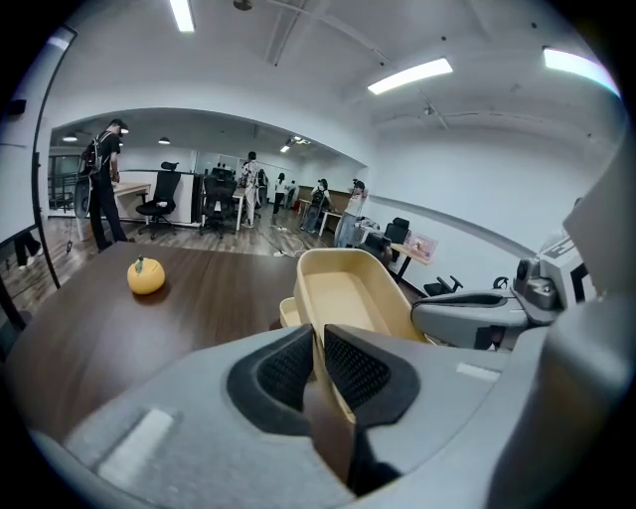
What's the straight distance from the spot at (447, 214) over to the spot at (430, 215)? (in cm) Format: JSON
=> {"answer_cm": 33.0}
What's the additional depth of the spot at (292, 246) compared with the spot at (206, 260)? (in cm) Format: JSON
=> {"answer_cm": 247.2}
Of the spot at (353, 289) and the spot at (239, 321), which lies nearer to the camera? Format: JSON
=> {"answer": "spot at (353, 289)"}
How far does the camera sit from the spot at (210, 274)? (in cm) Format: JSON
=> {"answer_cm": 39.1}
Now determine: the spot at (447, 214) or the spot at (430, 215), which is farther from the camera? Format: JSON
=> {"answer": "spot at (430, 215)"}
